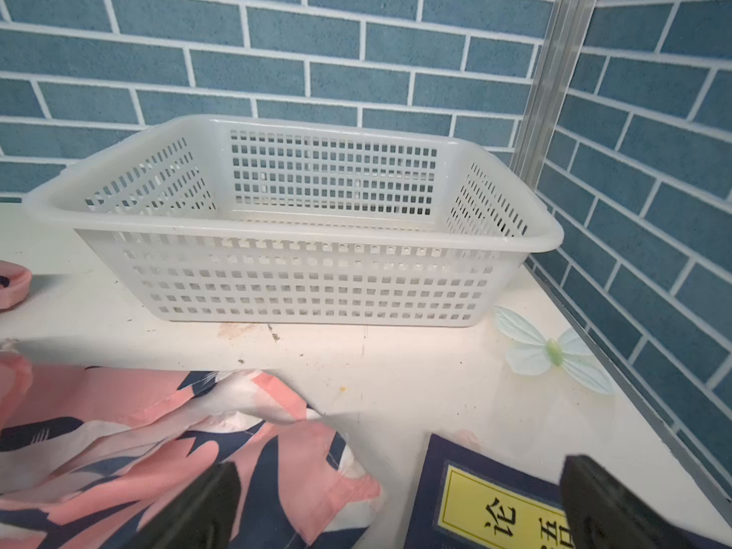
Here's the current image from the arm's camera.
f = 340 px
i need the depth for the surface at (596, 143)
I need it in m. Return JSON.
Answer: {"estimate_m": 0.375}
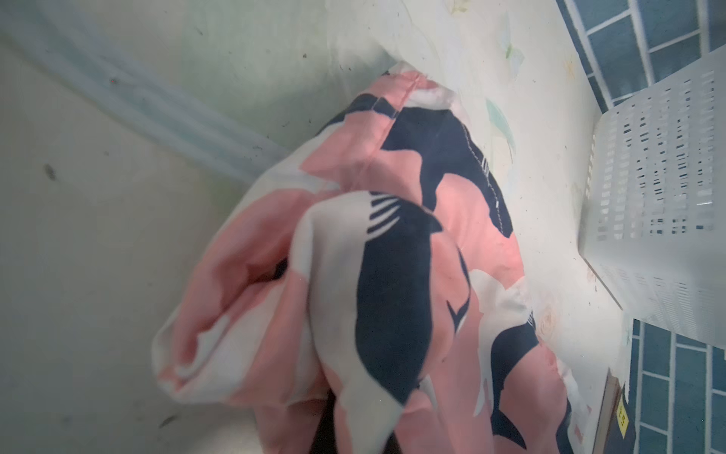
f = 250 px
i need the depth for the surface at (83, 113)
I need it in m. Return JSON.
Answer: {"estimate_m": 0.071}
